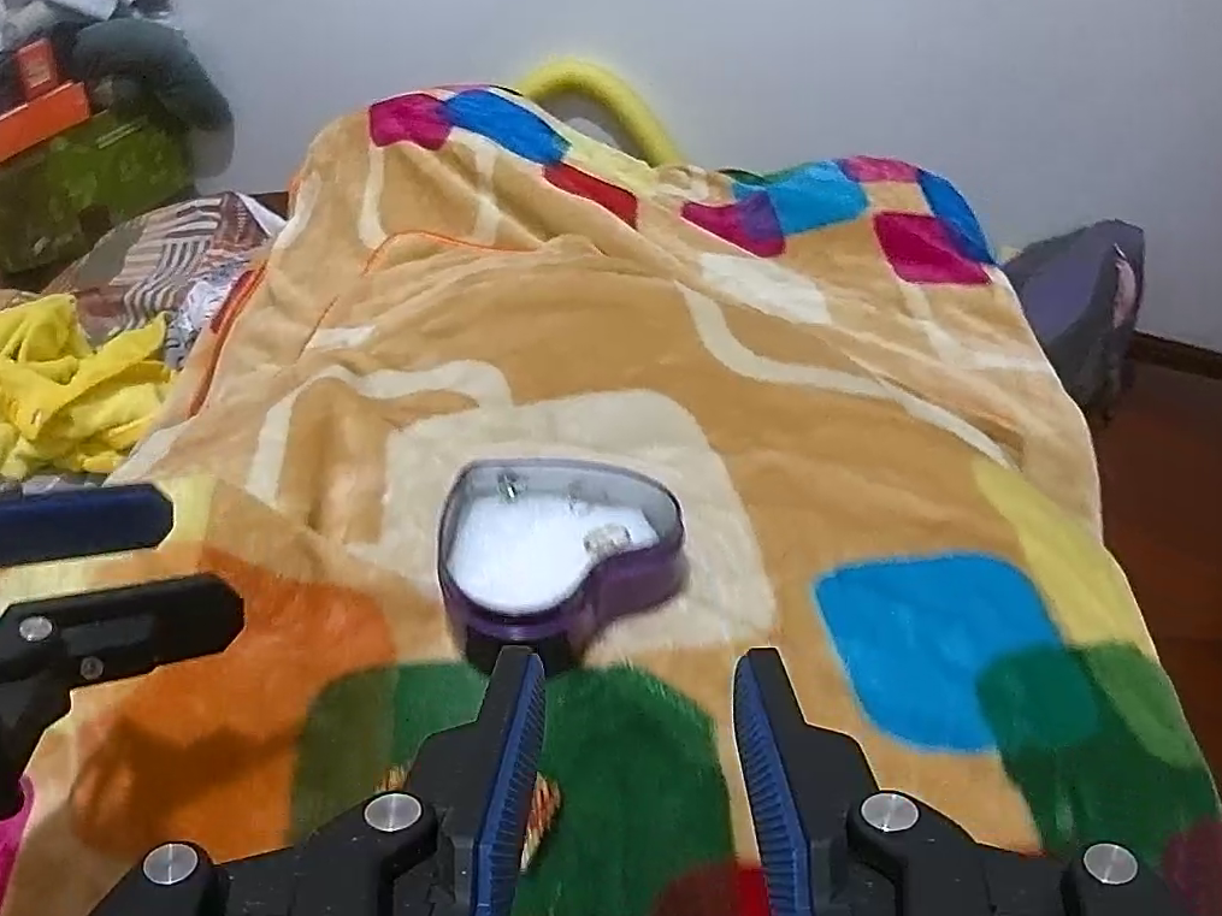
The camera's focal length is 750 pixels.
Prompt: How wide is the heart box located at (560, 555), for grasping purposes in centimeters? Tell me briefly.
Response: About 9.9 centimeters, judging by the image.

Prompt: Which would the camera see as farther away: the blanket located at (604, 344) or the heart box located at (560, 555)? Answer in a sentence.
Response: The blanket is farther.

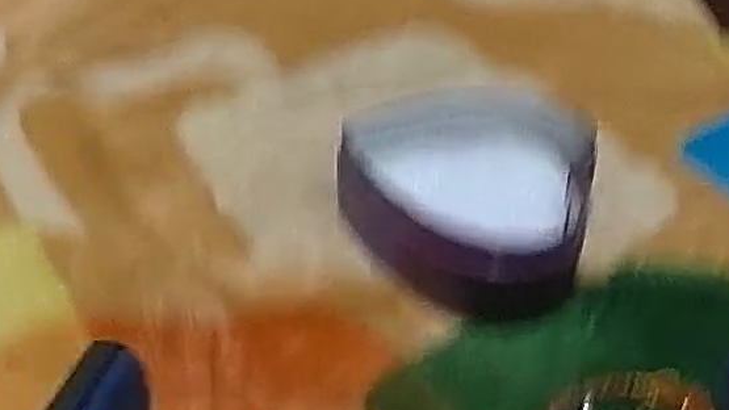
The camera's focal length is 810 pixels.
Prompt: How wide is the purple heart-shaped box located at (466, 204), for grasping purposes in centimeters? Tell me briefly.
Response: About 9.2 centimeters, judging by the image.

